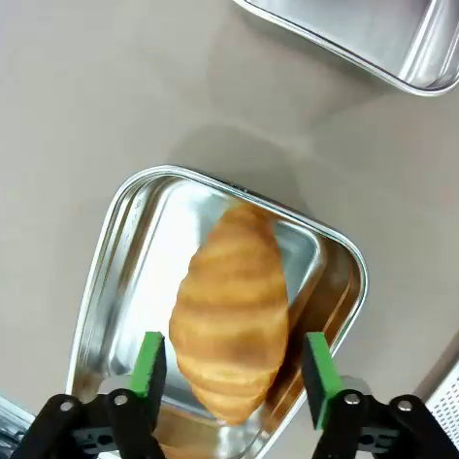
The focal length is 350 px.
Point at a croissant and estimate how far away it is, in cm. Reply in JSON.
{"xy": [231, 311], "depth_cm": 17.7}
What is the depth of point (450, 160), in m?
0.192
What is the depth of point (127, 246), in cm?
19.8
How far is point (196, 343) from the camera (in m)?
0.179
